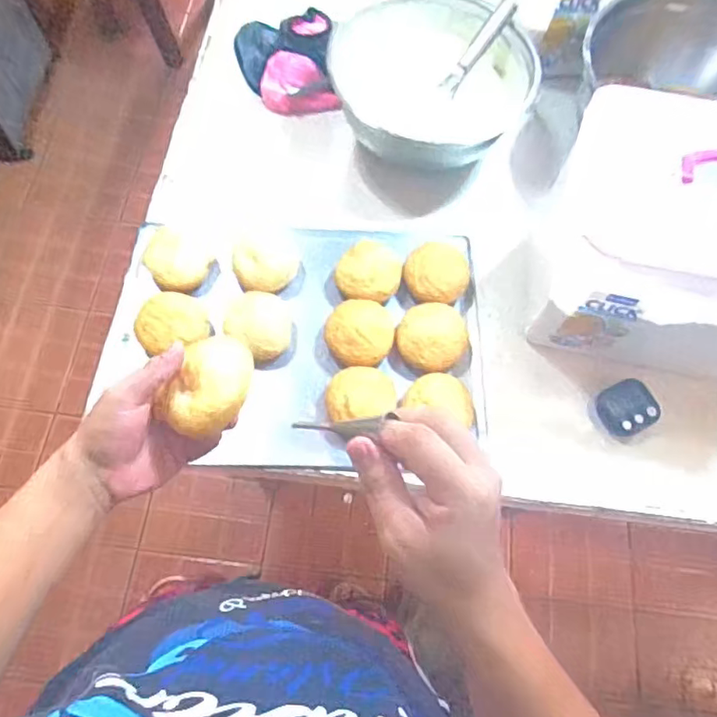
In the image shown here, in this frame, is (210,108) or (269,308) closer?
(269,308)

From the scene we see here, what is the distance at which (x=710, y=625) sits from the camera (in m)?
1.287

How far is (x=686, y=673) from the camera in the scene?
4.048 ft

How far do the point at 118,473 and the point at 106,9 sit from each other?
1658mm

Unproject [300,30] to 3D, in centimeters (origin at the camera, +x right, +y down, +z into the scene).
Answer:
(-8.1, -45.6, 78.4)

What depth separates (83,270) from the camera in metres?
1.566

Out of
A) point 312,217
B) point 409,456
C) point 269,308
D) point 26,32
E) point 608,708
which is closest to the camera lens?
point 409,456

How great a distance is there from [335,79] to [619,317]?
45.5cm

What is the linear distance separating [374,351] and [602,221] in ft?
1.120

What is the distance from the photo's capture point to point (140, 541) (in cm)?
135.6

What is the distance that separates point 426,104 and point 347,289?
281mm

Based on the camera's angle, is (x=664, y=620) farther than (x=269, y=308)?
Yes

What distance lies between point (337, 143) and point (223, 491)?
0.914m

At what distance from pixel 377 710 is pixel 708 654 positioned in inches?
51.47

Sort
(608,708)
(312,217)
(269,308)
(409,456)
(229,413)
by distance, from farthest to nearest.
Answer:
(608,708)
(312,217)
(269,308)
(229,413)
(409,456)

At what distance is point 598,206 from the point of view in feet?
2.385

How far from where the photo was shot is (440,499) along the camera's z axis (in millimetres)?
323

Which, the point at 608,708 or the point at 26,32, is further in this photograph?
the point at 26,32

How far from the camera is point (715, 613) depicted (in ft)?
4.249

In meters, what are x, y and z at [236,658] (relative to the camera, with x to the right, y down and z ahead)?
(-0.072, 0.178, 0.335)

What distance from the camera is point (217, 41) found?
848 mm

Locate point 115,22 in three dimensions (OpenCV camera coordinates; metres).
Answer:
(-0.699, -0.966, 1.625)

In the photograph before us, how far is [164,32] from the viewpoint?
1671 mm
